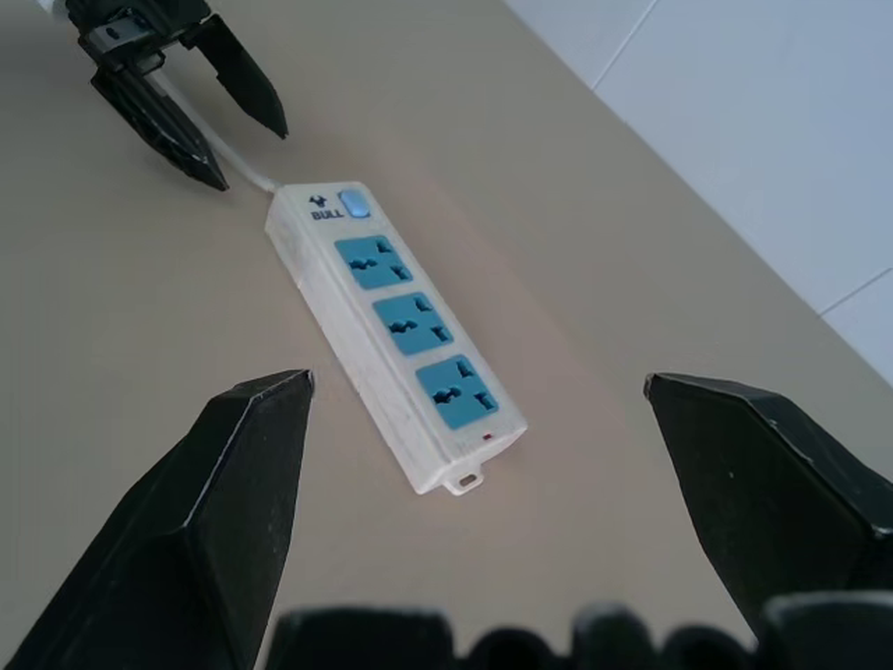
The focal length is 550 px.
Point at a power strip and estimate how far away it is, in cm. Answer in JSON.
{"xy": [444, 415], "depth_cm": 27.5}
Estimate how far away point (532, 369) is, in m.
0.381
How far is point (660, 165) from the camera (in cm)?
65.8
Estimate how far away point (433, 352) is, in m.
0.296
